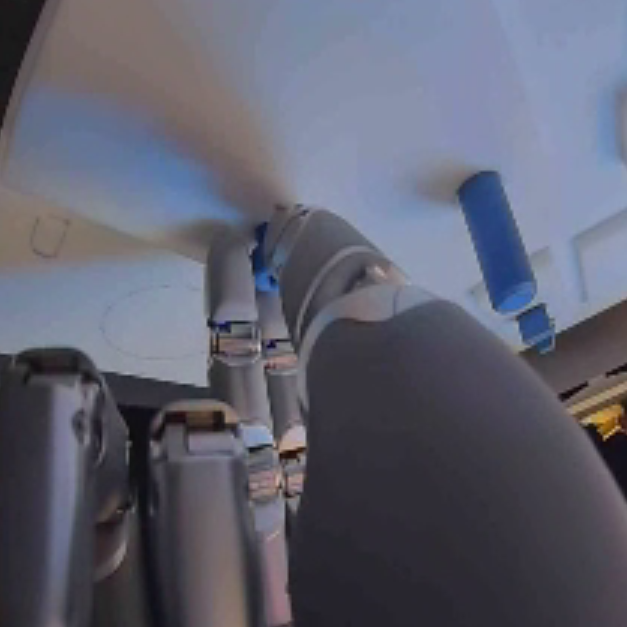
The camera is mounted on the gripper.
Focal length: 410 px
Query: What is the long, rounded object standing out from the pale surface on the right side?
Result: A blue cylindrical peg
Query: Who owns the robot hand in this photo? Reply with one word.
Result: Unknown
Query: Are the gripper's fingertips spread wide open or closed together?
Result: Mostly closed, pinched together
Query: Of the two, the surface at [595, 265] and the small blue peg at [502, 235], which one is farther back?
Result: the surface at [595, 265]
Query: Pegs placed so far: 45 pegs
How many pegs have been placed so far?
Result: 45 pegs
